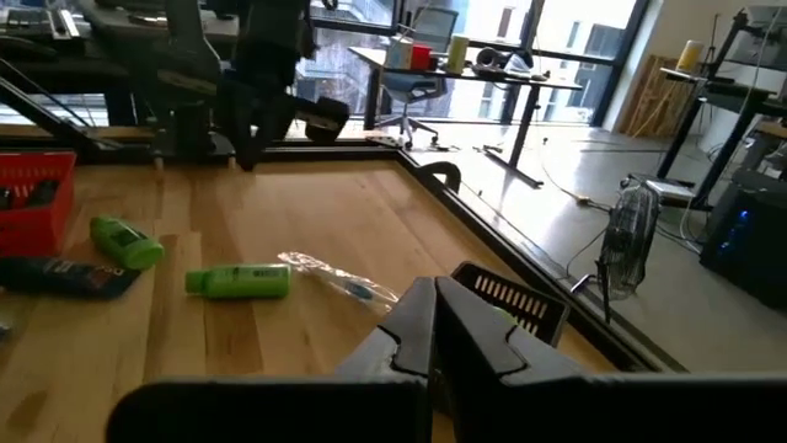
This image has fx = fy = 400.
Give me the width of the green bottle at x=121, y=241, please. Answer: 3.7 centimetres.
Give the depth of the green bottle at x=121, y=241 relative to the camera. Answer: 40.4 centimetres.
